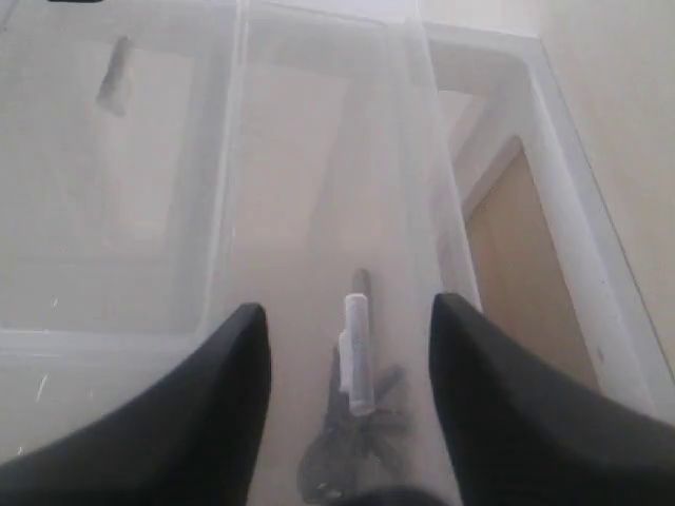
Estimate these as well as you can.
Please tell me the depth of the spot at pixel column 498, row 177 as seen from the camera.
=> 27.6 cm.
How far into the scene is the spot at pixel column 545, row 201, counting from the camera?
=> 23.5 cm.
How far away from the viewer does the spot at pixel column 579, row 22 sit?
=> 22.6 cm.
In three-dimensional space, how far apart are the spot at pixel column 595, row 153 and the spot at pixel column 579, row 22?
=> 6.2 cm.
